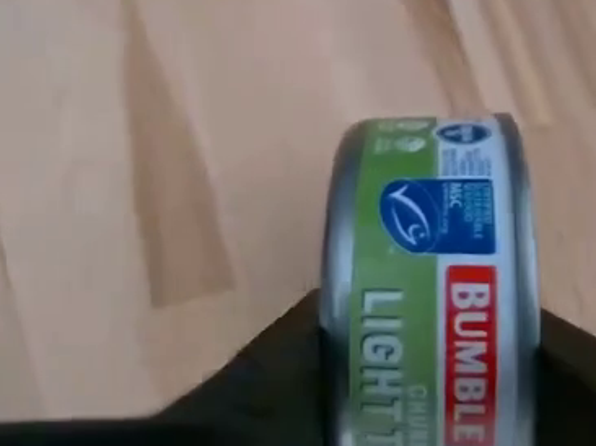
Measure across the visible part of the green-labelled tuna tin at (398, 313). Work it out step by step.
True span ≈ 3.4 cm
Edges: (319, 313), (539, 313)
Span in pixels = 539 − 319 = 220 px
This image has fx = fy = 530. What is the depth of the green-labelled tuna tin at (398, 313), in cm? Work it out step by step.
Depth = focal length × true span / span in pixels = 530 × 3.4 / 220 = 8.2 cm
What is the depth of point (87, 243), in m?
0.19
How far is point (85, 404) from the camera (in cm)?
18.4
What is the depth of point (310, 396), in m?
0.07
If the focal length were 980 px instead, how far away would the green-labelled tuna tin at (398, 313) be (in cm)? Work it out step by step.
Depth = focal length × true span / span in pixels = 980 × 3.4 / 220 = 15.1 cm
